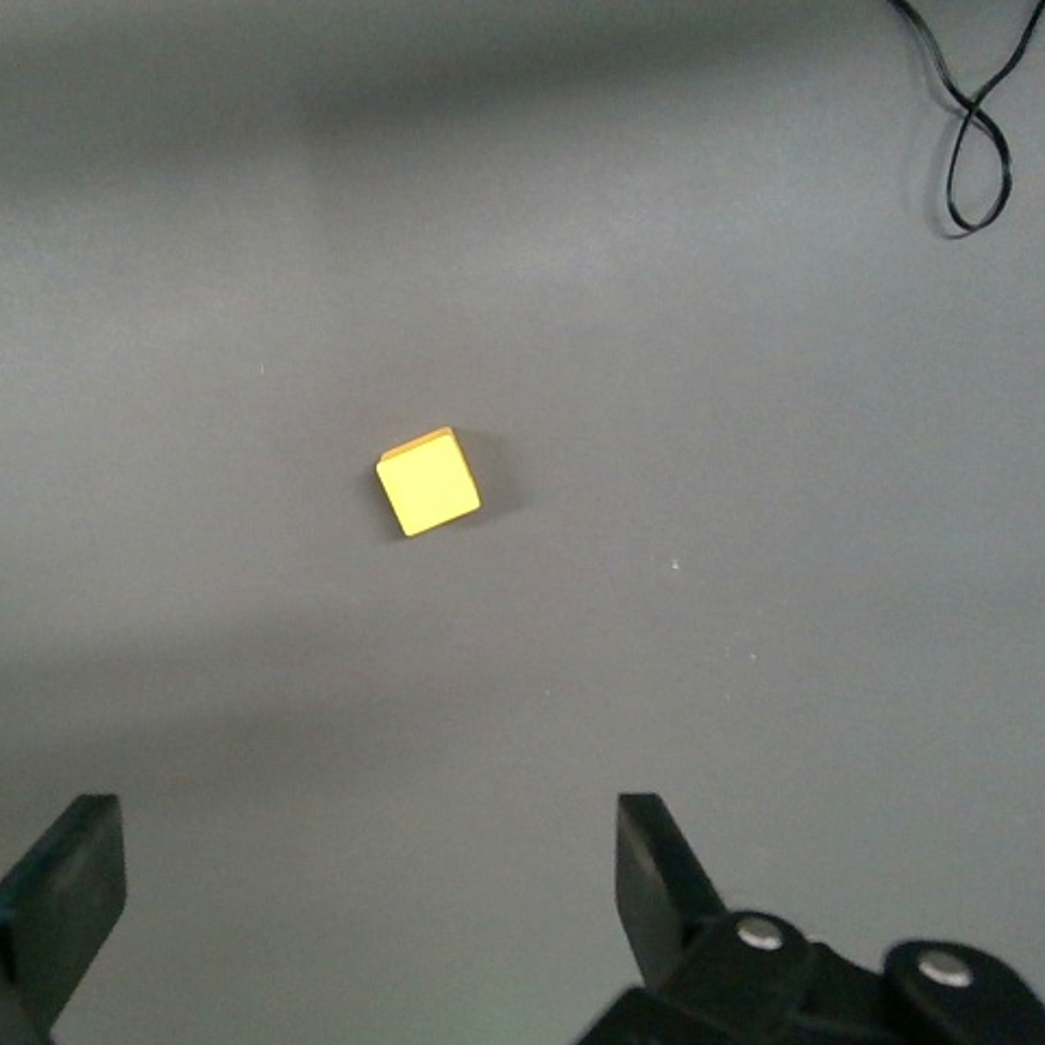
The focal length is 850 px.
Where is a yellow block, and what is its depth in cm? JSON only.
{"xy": [425, 473], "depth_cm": 52.3}
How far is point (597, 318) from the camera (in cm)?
54.9
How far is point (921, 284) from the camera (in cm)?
53.7
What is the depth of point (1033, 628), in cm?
58.0
